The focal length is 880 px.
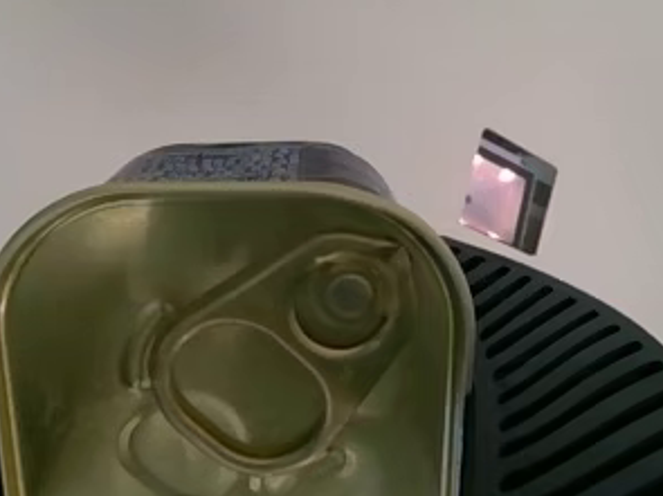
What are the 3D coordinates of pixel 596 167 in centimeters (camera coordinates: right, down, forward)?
(15.1, -4.6, 50.5)

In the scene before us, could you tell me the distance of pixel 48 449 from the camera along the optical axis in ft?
0.332

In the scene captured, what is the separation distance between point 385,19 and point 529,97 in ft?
0.341

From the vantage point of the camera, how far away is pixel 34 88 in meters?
0.314

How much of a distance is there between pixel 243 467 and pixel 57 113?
0.803 ft

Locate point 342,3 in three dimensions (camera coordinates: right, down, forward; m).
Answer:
(0.005, -0.110, 0.393)

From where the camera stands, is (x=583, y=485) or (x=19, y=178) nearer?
(x=583, y=485)

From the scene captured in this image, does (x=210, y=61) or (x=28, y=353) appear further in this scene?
(x=210, y=61)

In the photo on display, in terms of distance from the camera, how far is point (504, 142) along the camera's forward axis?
45.9 centimetres

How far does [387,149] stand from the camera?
412 mm

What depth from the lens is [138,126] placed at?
338mm

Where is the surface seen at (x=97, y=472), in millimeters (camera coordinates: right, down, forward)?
(-28, 27, 104)

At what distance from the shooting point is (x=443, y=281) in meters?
0.100

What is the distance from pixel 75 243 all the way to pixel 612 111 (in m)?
0.462

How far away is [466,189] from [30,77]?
0.222 meters

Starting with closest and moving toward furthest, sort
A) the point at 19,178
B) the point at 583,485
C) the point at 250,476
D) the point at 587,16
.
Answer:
the point at 583,485 → the point at 250,476 → the point at 19,178 → the point at 587,16

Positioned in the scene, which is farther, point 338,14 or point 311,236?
point 338,14

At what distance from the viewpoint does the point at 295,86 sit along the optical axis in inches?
14.98

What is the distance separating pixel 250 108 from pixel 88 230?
276mm

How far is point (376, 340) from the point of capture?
4.02 inches

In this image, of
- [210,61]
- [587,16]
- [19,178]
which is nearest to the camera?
[19,178]

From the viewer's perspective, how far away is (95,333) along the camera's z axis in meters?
0.100

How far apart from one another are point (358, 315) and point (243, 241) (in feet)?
0.052
